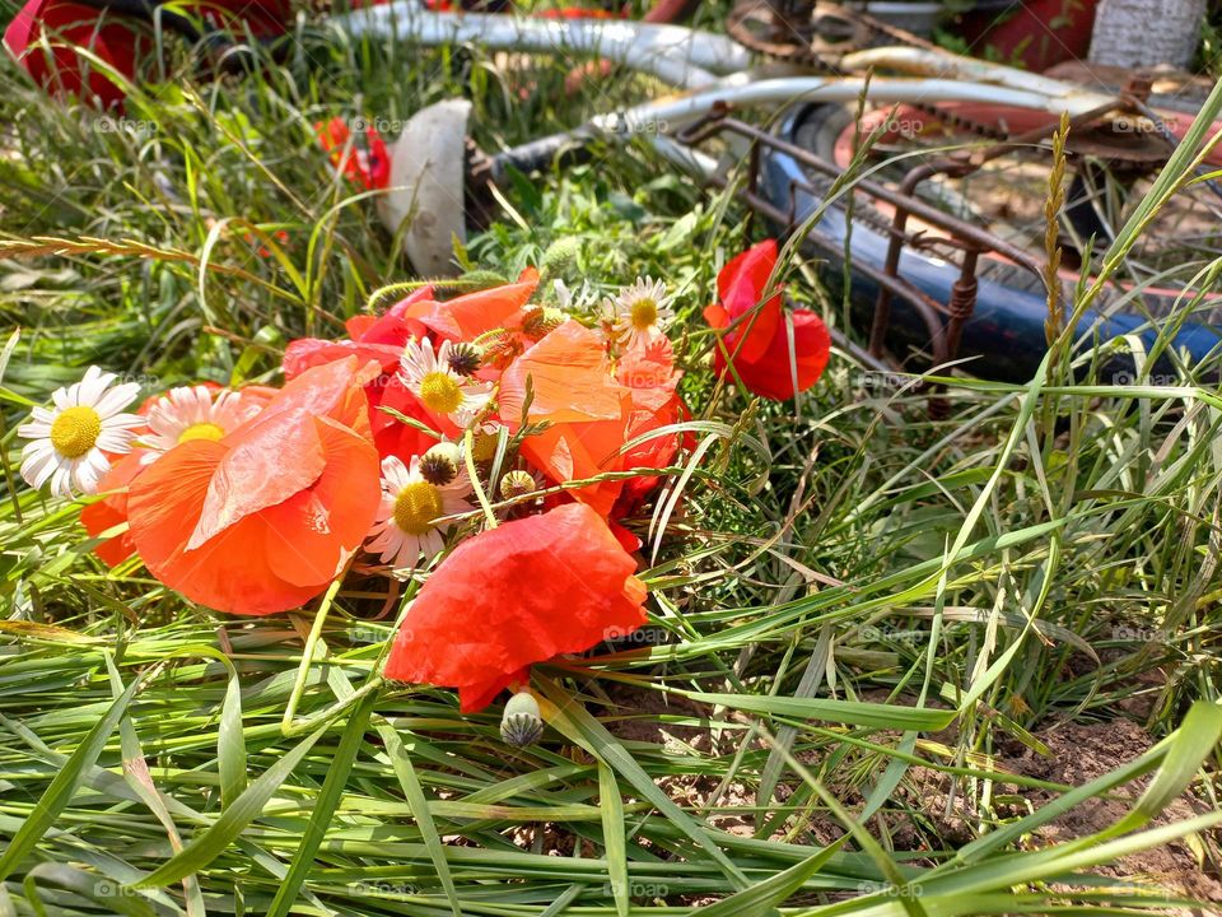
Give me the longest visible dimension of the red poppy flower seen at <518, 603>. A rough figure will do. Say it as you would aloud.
Seventy-four millimetres.
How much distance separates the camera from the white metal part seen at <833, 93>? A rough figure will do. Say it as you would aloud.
Seven hundred twenty millimetres.
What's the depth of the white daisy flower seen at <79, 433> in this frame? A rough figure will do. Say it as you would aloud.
Four hundred eighty millimetres.
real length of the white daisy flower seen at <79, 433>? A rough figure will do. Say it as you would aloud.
Forty-nine millimetres.
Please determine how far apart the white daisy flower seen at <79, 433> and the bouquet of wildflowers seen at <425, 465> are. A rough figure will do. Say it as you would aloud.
One hundred forty millimetres.
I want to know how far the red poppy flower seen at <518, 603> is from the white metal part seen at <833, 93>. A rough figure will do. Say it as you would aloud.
Four hundred thirty-six millimetres.
